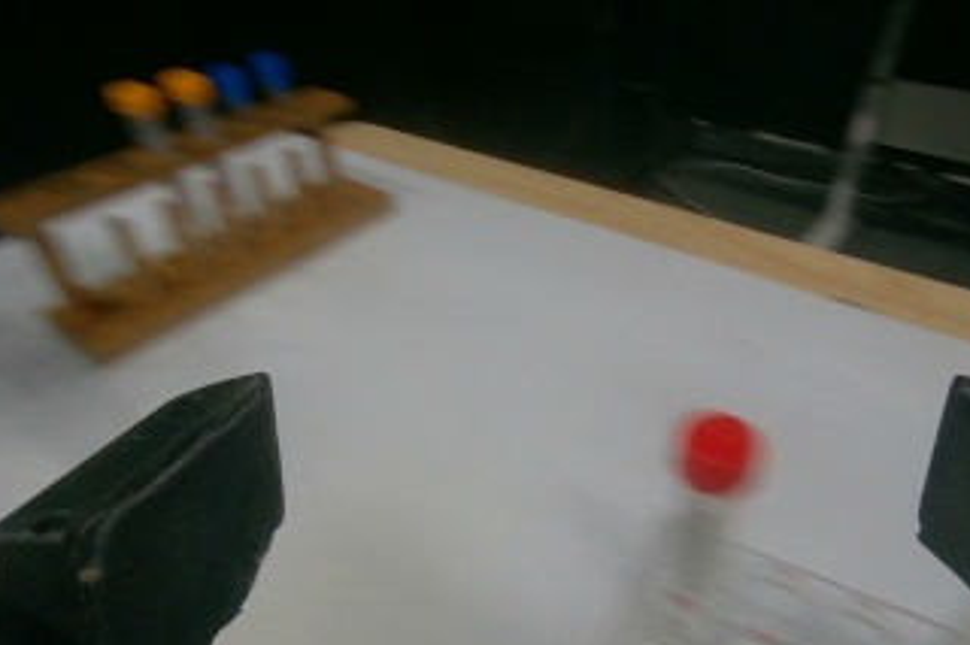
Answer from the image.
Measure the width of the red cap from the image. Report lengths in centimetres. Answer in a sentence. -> That'd be about 1.9 cm.
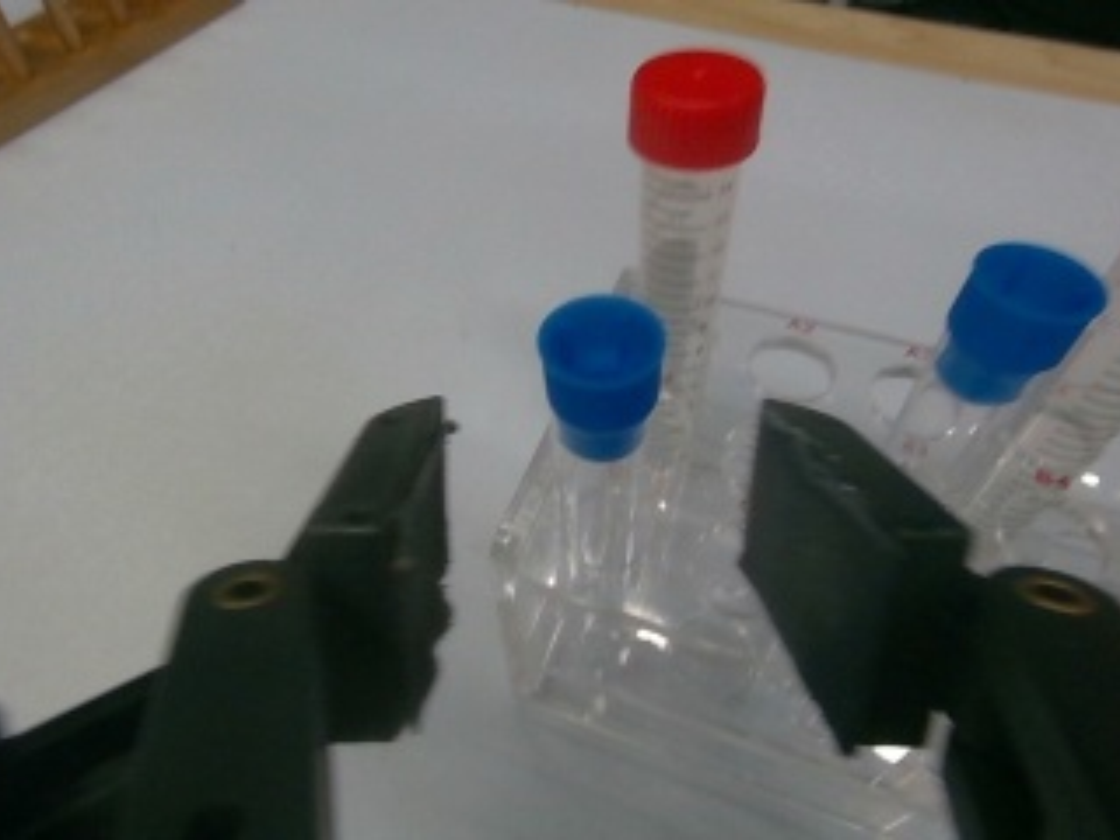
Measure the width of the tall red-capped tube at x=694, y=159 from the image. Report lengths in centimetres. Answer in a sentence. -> That'd be about 1.9 cm.
